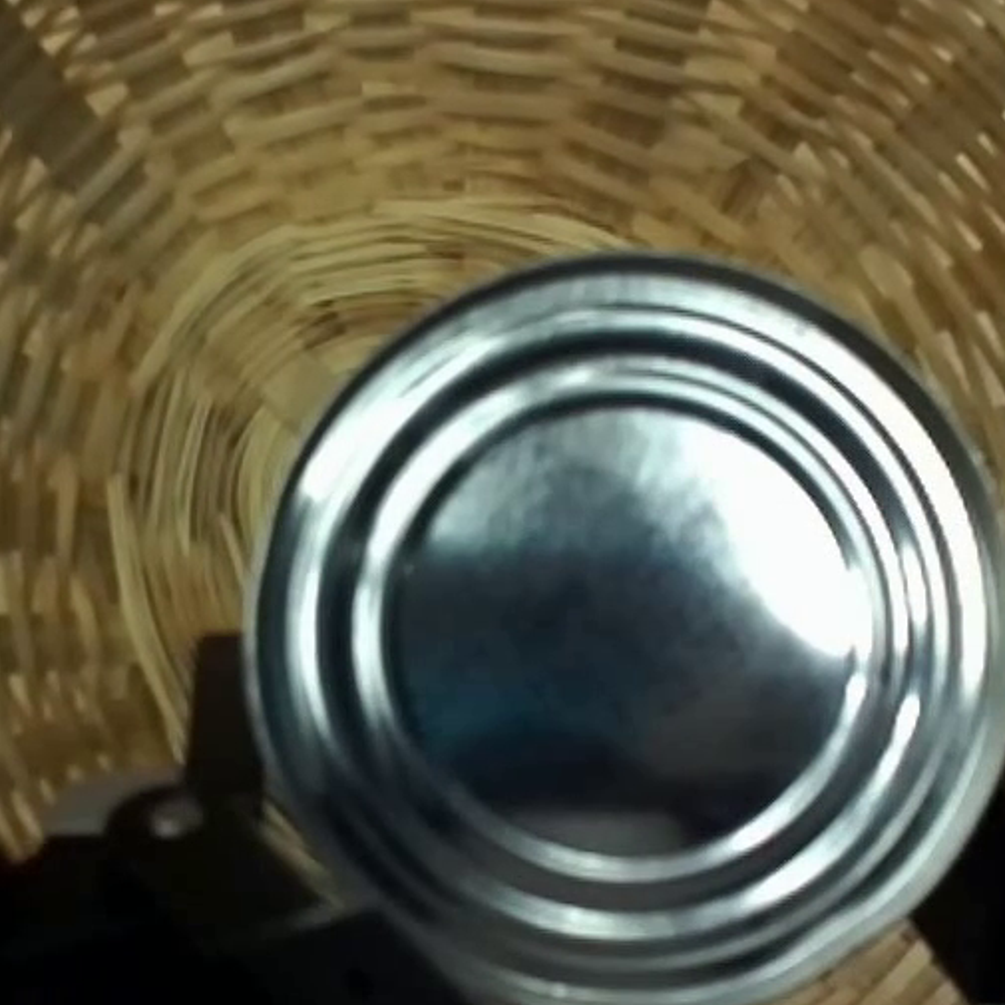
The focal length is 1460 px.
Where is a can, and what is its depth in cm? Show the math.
Location: (639, 600)
Opposite edges: (334, 400), (942, 870)
Size in the image = √((942 - 334)² + (870 - 400)²) = 768 px
Actual size ≈ 6.4 cm
Depth = focal length · actual size / size in the image = 1460 · 6.4 / 768 = 12.2 cm
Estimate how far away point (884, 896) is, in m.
0.122
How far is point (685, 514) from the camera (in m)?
0.123
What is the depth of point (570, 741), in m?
0.124
